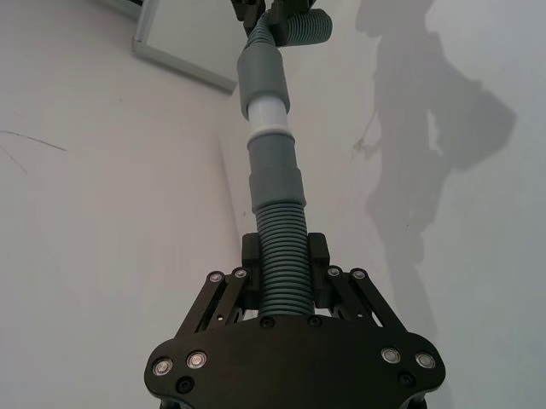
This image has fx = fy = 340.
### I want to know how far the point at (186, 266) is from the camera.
60.9 cm, roughly.

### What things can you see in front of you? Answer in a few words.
Black gripper, grey ribbed hose, pale walls, framed panel, shadow

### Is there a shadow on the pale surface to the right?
Yes, a dark shadow falls across the pale surface on the right.

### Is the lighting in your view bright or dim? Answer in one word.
Dim

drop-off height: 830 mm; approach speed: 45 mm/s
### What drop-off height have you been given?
The drop-off height is 830 mm.

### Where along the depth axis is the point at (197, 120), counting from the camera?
Maybe 92.3 cm.

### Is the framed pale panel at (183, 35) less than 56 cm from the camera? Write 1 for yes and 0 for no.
0

